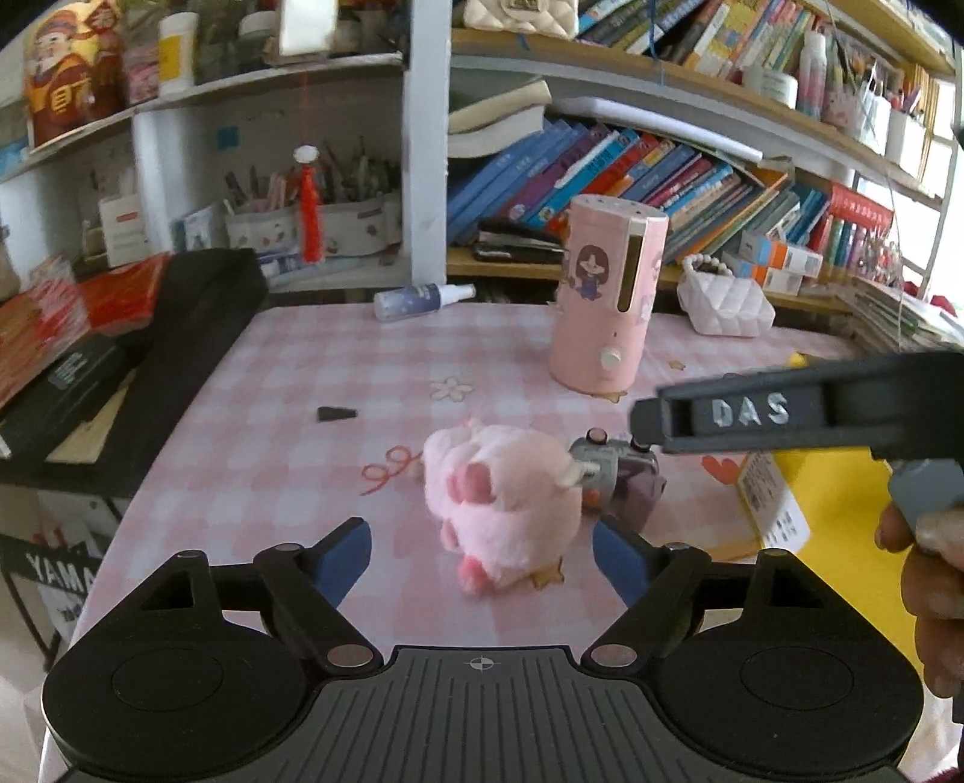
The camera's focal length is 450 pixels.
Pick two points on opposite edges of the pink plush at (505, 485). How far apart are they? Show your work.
True size: about 8.2 cm
Edges: (482, 426), (538, 570)
Apparent size = sqrt((538 - 482)^2 + (570 - 426)^2) = 155 px
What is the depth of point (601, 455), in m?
0.275
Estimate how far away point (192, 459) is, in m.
0.301
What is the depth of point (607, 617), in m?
0.227
